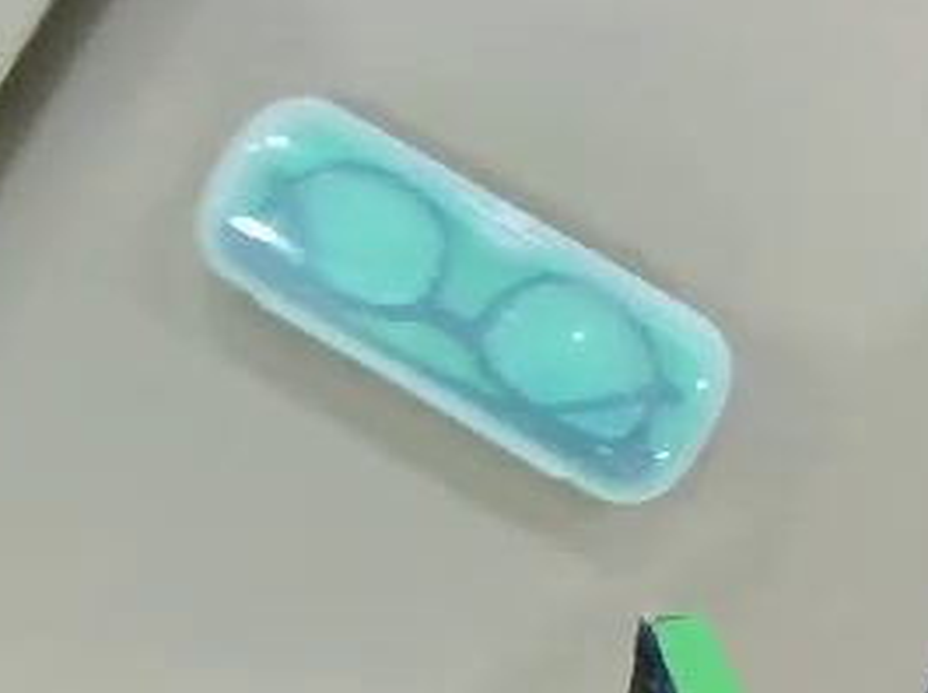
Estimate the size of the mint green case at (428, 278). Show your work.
Actual span ~ 16.4 cm
Endpoints: (221, 157), (704, 441)
Apparent span = sqrt((704 - 221)**2 + (441 - 157)**2) = 560 px
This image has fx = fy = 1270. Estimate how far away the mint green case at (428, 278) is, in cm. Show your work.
Depth = focal length * actual span / apparent span = 1270 * 16.4 / 560 = 37.2 cm
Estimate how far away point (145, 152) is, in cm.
39.4
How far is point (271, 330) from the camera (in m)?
0.386
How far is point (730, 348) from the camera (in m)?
0.382
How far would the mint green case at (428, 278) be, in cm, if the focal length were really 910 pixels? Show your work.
Depth = focal length * actual span / apparent span = 910 * 16.4 / 560 = 26.6 cm
